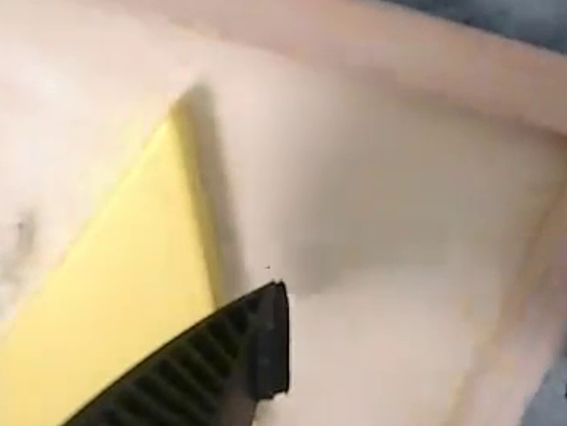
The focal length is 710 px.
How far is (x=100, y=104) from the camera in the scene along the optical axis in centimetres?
11.9

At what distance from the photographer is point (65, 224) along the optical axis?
0.426ft

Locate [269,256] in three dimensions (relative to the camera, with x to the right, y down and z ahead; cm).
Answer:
(-0.3, 0.8, 13.0)

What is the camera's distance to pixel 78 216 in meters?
0.129

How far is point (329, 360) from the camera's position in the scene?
0.139 metres

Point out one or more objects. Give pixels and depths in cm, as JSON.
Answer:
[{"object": "yellow triangle", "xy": [84, 337], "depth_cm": 13.7}]

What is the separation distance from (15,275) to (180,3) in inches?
2.46

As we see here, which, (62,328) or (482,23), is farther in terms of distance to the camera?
(62,328)

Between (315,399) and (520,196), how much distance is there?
5.8cm

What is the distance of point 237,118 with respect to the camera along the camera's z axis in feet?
0.389

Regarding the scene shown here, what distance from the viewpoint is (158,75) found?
116 mm

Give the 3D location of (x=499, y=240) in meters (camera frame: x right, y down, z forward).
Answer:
(0.038, 0.005, 0.125)

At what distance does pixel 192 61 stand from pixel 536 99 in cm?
5.4

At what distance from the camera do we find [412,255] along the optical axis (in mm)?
128

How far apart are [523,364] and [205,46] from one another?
0.081 metres

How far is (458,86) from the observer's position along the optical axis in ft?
0.352
